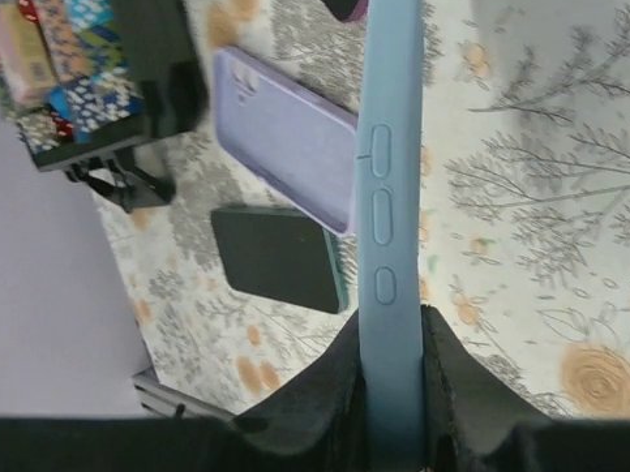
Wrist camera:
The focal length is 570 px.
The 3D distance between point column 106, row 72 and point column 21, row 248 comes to 17.6 inches.
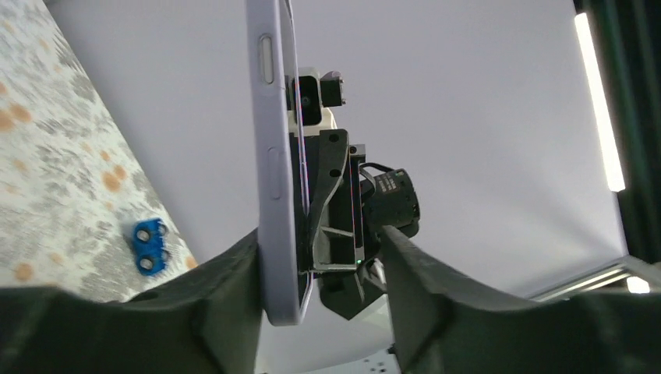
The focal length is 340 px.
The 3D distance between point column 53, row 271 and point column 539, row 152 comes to 35.0 inches.
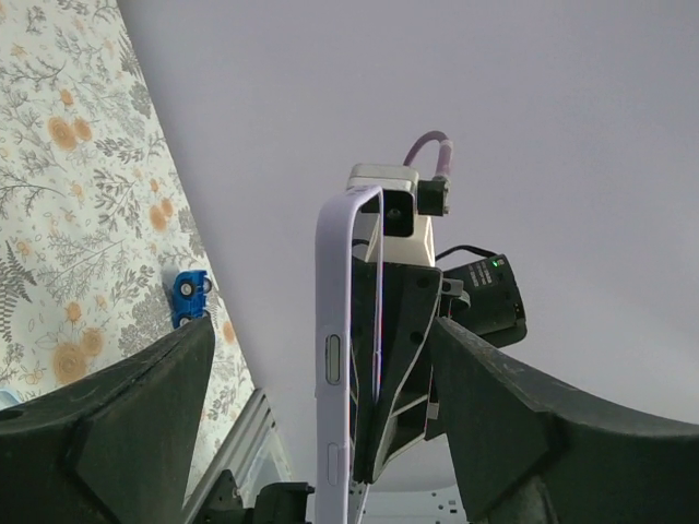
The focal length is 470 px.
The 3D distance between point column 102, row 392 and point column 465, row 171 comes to 28.5 inches.
